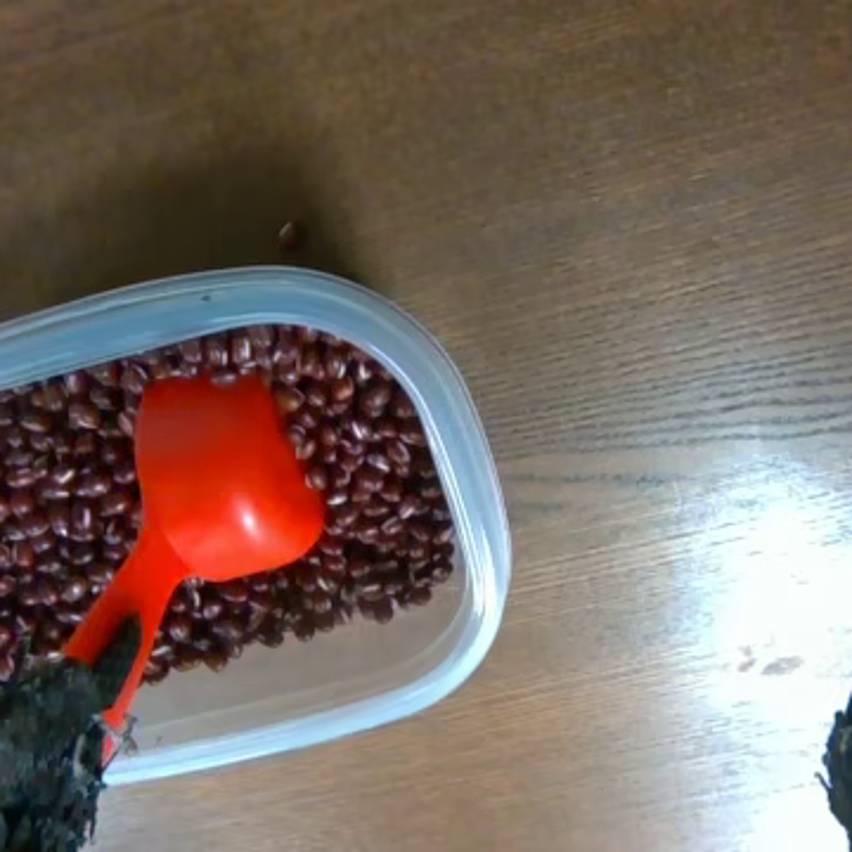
If a marble started at the red plastic scoop at (230, 500) and rolled straight toward the left edge of the photo, would it cross the photo's centre line?
Answer:
no
Which way should a virtual pan shift the view, right or left, so that the red plastic scoop at (230, 500) drifts toward the edge?
Answer:
right
